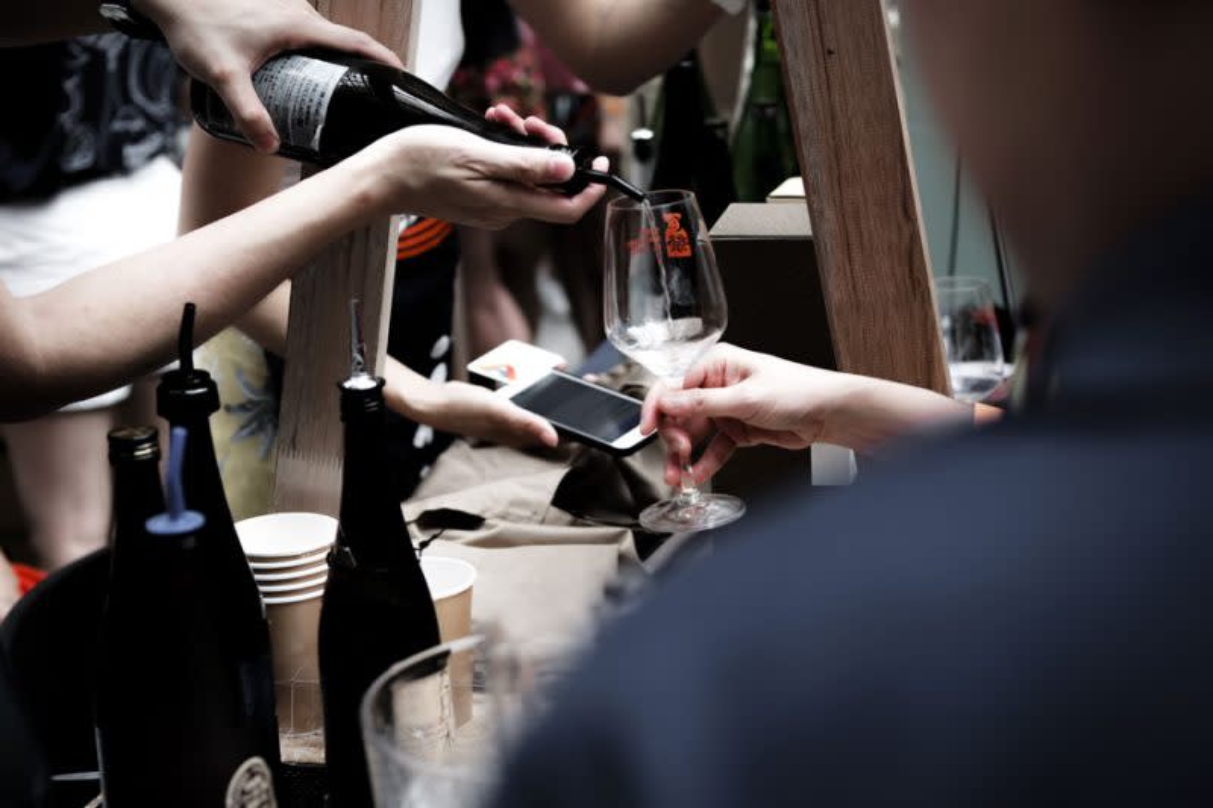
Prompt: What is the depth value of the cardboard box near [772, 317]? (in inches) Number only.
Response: 59.7

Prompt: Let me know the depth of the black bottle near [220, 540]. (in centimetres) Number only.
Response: 106.8

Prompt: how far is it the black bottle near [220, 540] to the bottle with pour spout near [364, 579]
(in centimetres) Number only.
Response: 8.7

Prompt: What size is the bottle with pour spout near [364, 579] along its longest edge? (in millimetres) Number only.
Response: 297

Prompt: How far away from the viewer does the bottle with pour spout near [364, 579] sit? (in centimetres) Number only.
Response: 108.8

